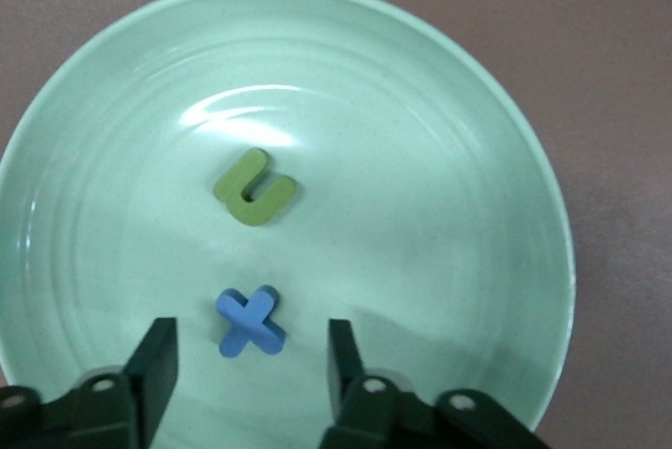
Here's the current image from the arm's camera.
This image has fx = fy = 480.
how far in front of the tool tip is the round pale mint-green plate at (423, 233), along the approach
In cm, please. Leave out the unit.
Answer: 1.3
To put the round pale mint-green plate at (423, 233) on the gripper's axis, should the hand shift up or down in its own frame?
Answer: up
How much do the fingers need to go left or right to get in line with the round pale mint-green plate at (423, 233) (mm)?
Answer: 62 to the right
